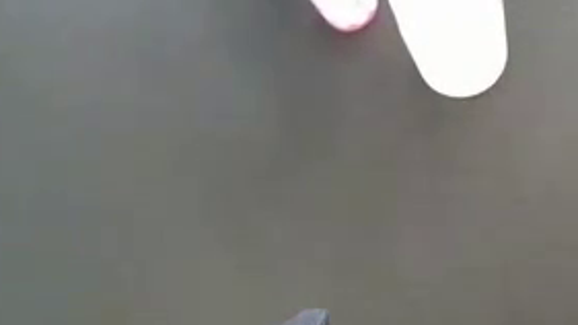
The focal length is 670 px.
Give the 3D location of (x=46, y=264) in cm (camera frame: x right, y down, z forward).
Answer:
(-9.5, 4.2, 29.0)

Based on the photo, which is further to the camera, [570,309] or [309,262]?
[309,262]

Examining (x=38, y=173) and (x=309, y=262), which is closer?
(x=309, y=262)

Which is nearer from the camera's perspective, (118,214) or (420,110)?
(420,110)

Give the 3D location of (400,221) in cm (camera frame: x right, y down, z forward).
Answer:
(4.0, 2.1, 24.1)

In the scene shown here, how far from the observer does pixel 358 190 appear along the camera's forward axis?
0.819 feet

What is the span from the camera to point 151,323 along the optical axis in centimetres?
26.7

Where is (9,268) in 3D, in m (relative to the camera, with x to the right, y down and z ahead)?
(-0.111, 0.044, 0.296)

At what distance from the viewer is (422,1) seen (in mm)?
194

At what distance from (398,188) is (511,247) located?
0.047m

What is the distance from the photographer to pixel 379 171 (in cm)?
24.8

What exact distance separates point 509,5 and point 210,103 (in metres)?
0.122

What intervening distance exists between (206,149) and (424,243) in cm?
9.5

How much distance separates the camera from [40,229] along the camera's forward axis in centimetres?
29.4

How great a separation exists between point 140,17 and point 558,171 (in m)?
0.182

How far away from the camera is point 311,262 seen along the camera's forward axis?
24.9cm

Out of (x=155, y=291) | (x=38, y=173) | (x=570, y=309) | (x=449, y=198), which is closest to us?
(x=570, y=309)

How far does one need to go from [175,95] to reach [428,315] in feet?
0.442

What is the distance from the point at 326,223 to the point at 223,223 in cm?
4.1

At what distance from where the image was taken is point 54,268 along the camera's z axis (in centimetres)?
28.8

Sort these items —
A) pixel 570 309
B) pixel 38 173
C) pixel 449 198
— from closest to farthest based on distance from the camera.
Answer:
pixel 570 309 < pixel 449 198 < pixel 38 173

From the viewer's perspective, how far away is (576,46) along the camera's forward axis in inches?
9.16

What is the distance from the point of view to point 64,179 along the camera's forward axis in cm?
29.6
